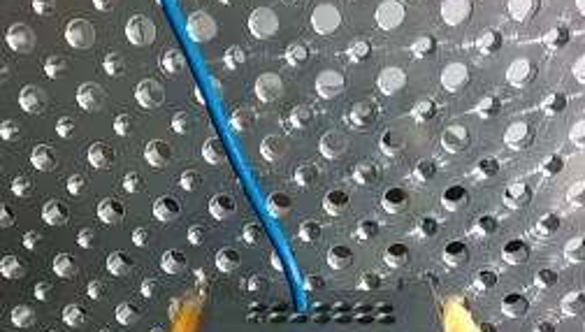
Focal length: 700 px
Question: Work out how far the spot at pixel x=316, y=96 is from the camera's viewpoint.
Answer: 231 mm

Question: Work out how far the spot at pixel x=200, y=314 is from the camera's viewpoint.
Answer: 120 mm

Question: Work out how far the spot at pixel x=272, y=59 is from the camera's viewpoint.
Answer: 229 mm

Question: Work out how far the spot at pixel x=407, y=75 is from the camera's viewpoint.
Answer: 226 mm

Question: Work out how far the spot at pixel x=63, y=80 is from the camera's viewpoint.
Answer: 239 mm

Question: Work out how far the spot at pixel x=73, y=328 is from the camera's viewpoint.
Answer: 262 mm

